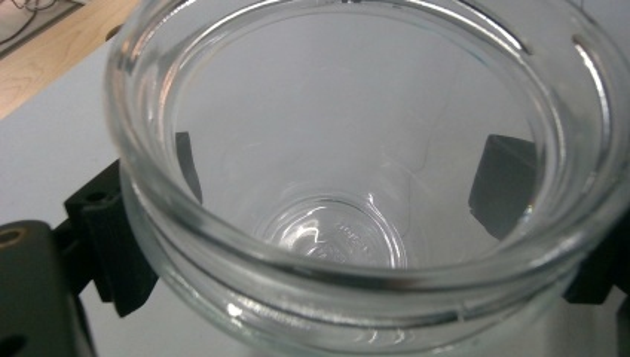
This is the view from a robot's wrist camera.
> Distance of pixel [103, 161] from the lens in centimetres?
22.0 cm
> What margin of depth does pixel [27, 192] have over pixel [192, 341] in centimetres?
4.4 cm
> Which one is farther, camera-wise: pixel [98, 143] or pixel [162, 298]?
Pixel [98, 143]
> Determine whether pixel [173, 326] is located at a distance greater than 7 cm from the camera.
Yes
> i need the depth for pixel [51, 200]
I need it in centimetres.
20.4 cm
> Work out how far pixel [192, 341] is from pixel [98, 143]. I need it in centimetres.
15.6 cm
> how far away is pixel [173, 326] from pixel [27, 192]
I need it in centimetres.
13.7 cm
